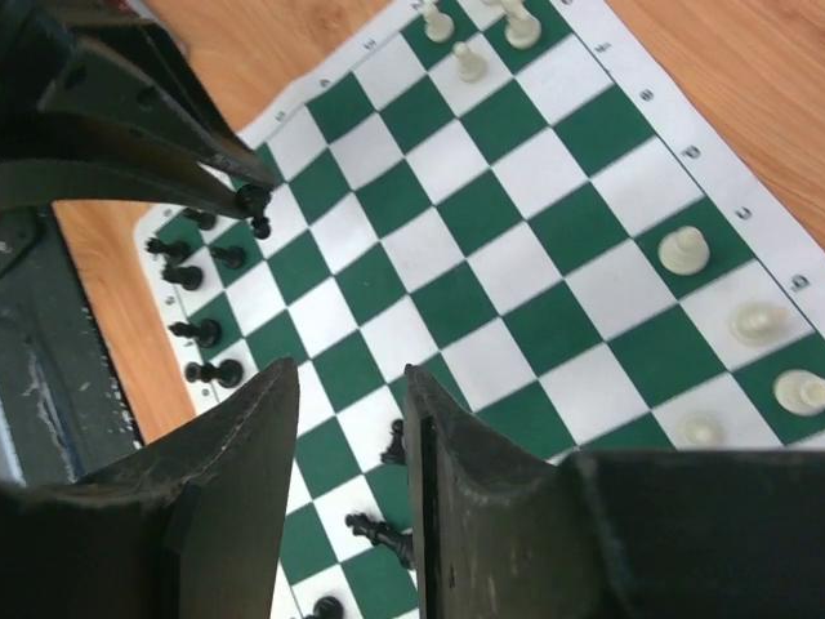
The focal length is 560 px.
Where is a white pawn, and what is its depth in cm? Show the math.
Location: (682, 250)
Endpoints: (674, 233), (694, 273)
Apparent span = √((694 − 674)² + (273 − 233)²) = 45 px
True span ≈ 2.0 cm
Depth = focal length × true span / apparent span = 560 × 2.0 / 45 = 24.9 cm
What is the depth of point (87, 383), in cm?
41.8
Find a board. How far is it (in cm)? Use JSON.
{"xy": [480, 203], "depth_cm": 30.3}
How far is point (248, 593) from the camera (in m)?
0.096
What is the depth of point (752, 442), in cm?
23.7
